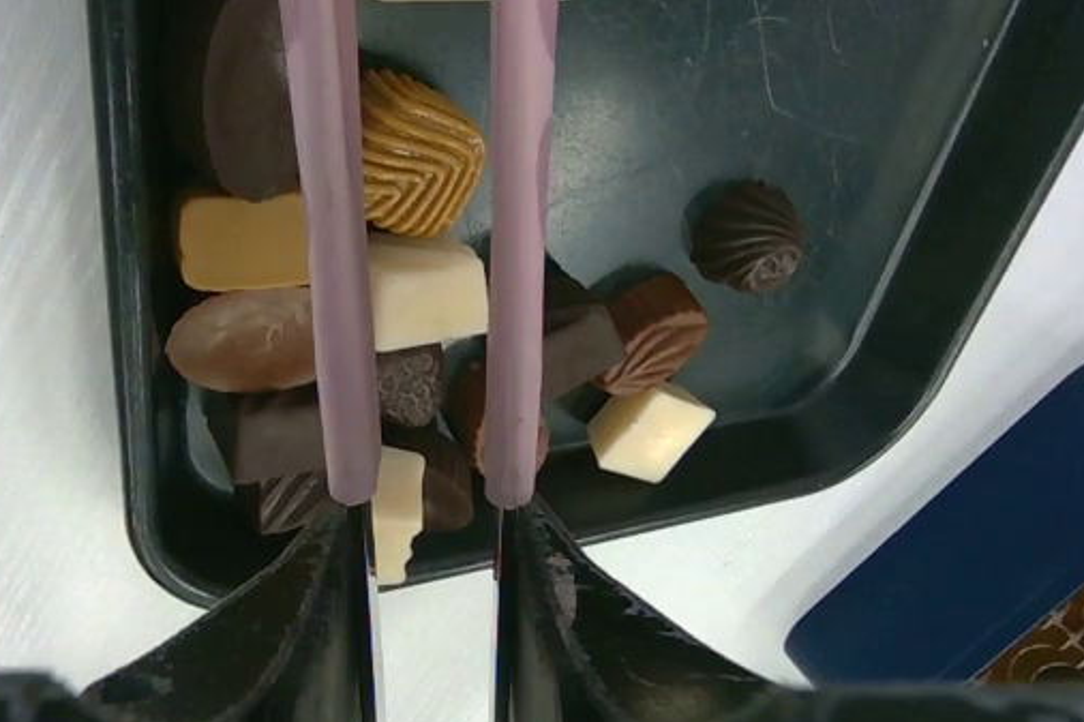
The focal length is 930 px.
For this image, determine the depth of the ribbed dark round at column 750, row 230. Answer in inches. 9.1 in
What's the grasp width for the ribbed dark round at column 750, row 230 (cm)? 2.6 cm
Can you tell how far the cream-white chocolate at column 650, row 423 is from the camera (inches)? 9.8 in
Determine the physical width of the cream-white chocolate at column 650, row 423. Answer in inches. 1.2 in
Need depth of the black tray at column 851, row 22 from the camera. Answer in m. 0.219 m
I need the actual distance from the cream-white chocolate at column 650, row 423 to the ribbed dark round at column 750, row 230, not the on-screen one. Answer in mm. 57 mm
